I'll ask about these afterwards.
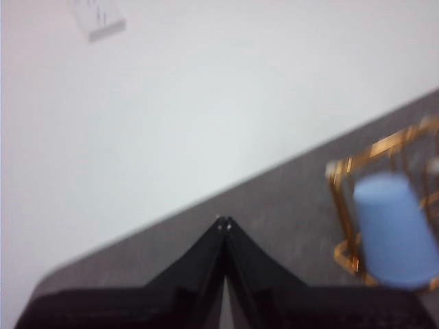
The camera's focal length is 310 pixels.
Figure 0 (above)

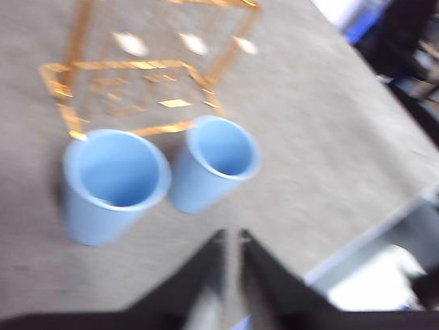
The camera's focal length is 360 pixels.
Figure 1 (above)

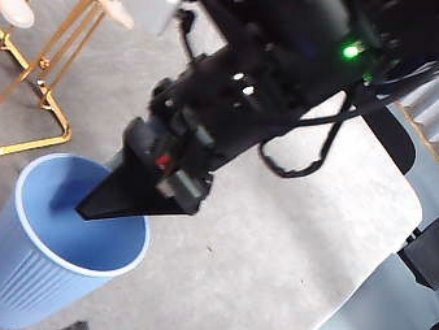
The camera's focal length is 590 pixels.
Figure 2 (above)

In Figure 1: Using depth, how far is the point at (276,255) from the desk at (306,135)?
About 26.2 centimeters, straight-line.

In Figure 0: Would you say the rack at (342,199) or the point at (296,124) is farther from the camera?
That would be the point at (296,124).

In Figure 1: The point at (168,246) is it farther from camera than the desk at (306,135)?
No

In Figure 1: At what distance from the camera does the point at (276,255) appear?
Roughly 47.7 centimeters.

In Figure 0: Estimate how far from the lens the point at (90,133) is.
Approximately 74.1 centimeters.

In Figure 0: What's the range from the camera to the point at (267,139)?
It's roughly 83.6 centimeters from the lens.

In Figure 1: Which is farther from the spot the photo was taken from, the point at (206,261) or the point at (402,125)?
The point at (402,125), it's more distant.

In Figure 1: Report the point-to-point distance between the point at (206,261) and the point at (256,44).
My estimate is 71.7 centimeters.

